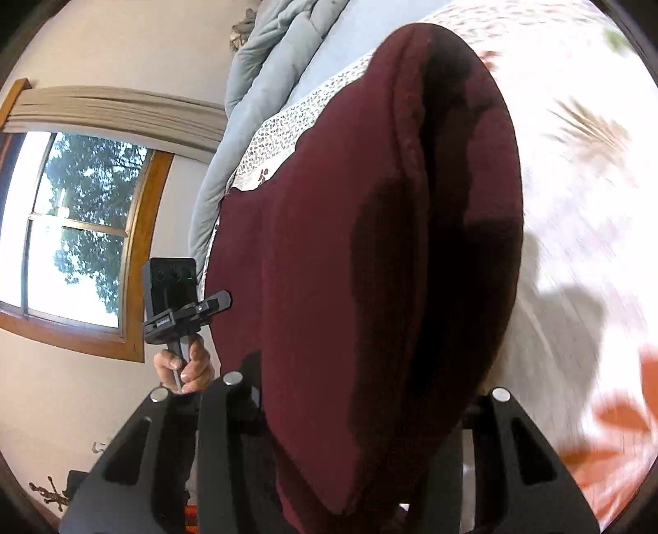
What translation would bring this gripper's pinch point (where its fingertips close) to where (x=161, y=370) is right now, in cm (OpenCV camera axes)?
(-28.5, 13.1, 20.0)

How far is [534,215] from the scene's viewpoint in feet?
0.474

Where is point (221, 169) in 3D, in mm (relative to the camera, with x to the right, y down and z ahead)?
(-404, -372, 813)

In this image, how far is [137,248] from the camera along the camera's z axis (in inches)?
48.45

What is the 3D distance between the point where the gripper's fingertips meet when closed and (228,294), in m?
0.179

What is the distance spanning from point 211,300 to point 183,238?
55.31 inches

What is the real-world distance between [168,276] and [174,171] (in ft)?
4.538

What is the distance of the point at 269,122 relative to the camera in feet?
2.274

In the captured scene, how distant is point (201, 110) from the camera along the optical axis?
3.948 feet

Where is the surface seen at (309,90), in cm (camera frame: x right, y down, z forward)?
(-5.8, -50.5, 57.1)

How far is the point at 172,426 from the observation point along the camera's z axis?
2.40 inches

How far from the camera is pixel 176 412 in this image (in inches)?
2.65

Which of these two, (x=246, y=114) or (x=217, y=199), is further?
(x=217, y=199)

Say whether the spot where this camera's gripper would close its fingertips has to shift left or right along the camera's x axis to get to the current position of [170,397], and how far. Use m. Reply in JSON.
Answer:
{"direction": "left", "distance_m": 0.060}

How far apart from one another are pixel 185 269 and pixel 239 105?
874mm

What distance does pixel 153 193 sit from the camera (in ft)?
4.066

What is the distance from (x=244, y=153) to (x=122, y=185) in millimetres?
1090

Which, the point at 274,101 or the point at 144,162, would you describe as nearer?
the point at 274,101

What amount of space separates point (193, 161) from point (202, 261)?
789mm

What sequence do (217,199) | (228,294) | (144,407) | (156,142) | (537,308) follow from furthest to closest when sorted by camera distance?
1. (156,142)
2. (217,199)
3. (228,294)
4. (537,308)
5. (144,407)

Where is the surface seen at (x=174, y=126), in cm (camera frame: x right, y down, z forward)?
(-95.4, -88.3, 113.0)

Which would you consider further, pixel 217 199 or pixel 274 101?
pixel 217 199

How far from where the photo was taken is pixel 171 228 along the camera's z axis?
134.7 centimetres

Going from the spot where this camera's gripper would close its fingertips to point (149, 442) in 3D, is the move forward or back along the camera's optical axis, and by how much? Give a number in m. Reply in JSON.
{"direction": "back", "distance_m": 0.082}

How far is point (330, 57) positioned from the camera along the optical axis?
518 millimetres

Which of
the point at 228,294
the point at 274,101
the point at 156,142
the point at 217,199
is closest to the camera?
the point at 228,294

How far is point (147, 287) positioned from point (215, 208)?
697 mm
